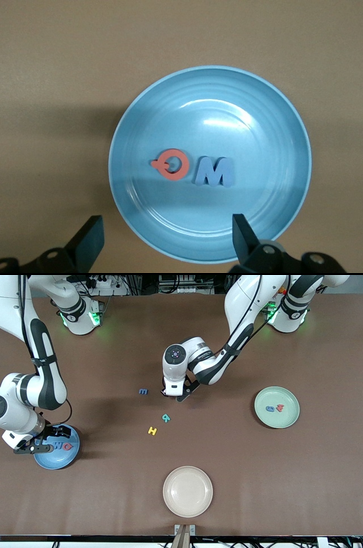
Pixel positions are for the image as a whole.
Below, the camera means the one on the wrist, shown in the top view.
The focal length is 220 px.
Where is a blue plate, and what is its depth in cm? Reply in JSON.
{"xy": [272, 114], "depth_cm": 22.4}
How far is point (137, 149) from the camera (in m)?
0.228
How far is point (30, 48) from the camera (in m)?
0.221
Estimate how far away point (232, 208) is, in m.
0.240
